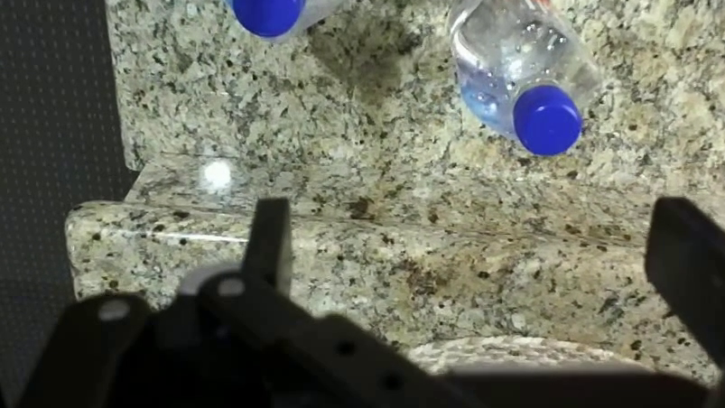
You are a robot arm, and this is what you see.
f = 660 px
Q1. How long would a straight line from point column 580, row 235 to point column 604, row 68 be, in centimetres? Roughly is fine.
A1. 12 cm.

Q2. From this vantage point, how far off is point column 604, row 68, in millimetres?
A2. 484 mm.

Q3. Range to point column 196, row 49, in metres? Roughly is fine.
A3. 0.49 m.

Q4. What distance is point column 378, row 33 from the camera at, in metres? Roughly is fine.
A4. 0.47 m.

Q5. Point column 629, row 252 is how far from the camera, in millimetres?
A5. 448 mm.

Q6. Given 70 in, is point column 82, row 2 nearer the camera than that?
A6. Yes.

